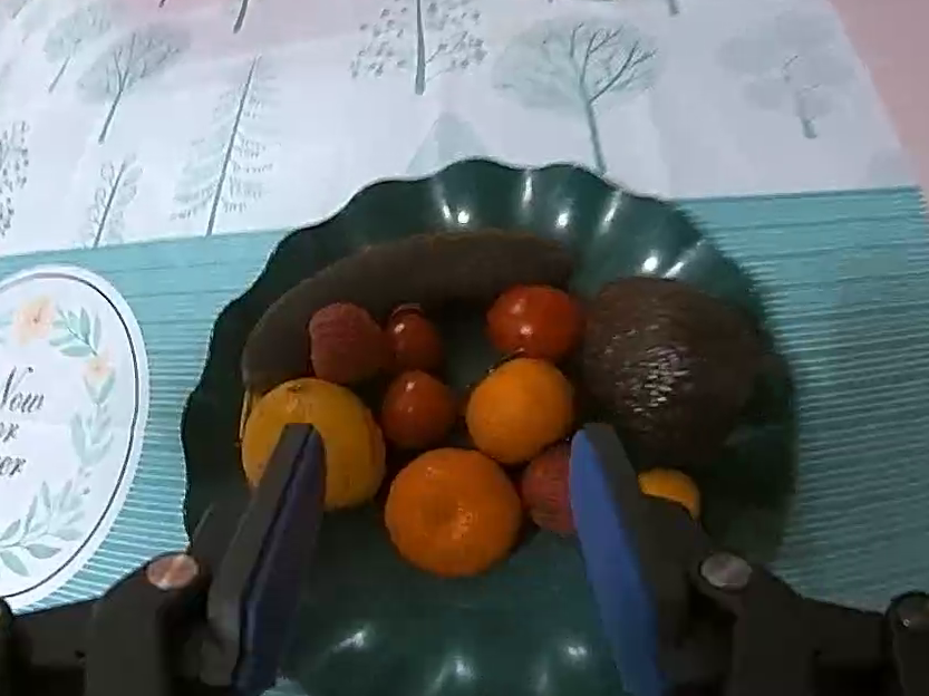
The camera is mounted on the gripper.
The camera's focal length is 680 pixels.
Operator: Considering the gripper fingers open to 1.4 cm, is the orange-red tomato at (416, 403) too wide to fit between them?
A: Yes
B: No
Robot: A: Yes
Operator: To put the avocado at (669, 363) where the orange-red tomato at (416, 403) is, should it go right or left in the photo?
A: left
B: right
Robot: A: left
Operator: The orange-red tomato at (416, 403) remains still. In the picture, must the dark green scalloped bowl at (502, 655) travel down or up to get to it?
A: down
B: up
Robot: B: up
